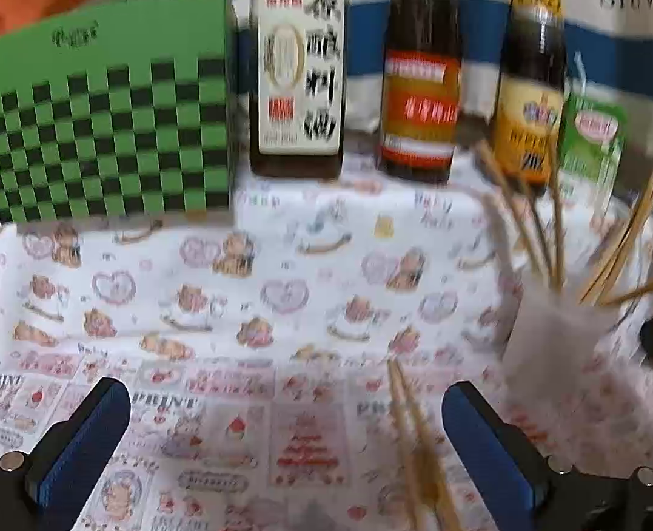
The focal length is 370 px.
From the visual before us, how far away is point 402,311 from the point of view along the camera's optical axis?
31.0cm

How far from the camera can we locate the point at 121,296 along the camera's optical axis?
25.7cm

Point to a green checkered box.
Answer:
[103, 112]

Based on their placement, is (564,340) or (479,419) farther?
(564,340)

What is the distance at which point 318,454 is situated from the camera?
231mm

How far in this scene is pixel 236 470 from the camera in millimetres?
211

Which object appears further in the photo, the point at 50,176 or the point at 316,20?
the point at 316,20

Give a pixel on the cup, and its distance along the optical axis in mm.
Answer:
(552, 349), 257 mm

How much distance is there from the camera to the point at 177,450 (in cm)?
21.8

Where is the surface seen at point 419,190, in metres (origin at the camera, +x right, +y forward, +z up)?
(0.070, 0.268, 0.055)

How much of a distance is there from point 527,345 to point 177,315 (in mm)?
293

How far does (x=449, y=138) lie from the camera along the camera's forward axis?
0.27 metres

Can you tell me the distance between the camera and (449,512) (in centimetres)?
19.1

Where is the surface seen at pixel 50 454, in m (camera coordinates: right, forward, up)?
(-0.060, 0.058, -0.043)

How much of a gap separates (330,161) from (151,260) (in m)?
0.15

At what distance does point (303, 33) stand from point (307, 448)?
0.928ft

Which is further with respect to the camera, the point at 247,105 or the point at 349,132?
the point at 349,132

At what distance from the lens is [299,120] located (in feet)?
0.82

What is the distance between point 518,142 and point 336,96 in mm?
161
